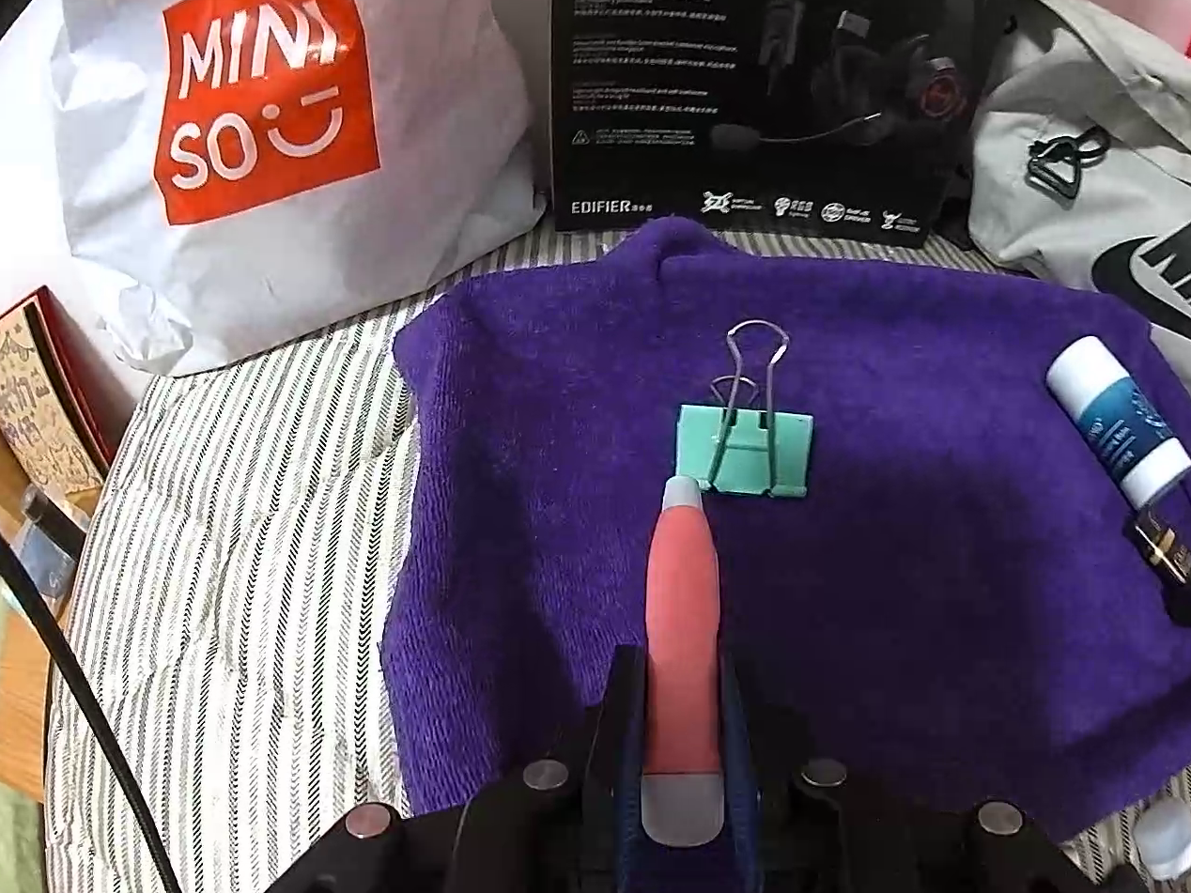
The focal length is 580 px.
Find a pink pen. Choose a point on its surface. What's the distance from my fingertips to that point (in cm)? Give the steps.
Where the fingertips would meet: at (679, 665), depth ≈ 13.1 cm
Pink pen: at (680, 768), depth ≈ 10.2 cm
Forward = object depth - fingertip depth = 10.2 - 13.1 = -2.9 cm
Right of the fingertips ≈ 0.0 cm
Down from the fingertips ≈ 1.3 cm
Total distance = √(forward² + right² + down²) = √((-2.9)² + 0.0² + 1.3²) = 3.2 cm
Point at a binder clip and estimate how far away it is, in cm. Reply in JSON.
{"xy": [737, 451], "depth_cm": 17.8}
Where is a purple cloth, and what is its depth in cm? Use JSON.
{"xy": [962, 620], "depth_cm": 16.8}
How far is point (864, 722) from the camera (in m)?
0.15
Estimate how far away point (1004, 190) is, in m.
0.25
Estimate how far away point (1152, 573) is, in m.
0.18
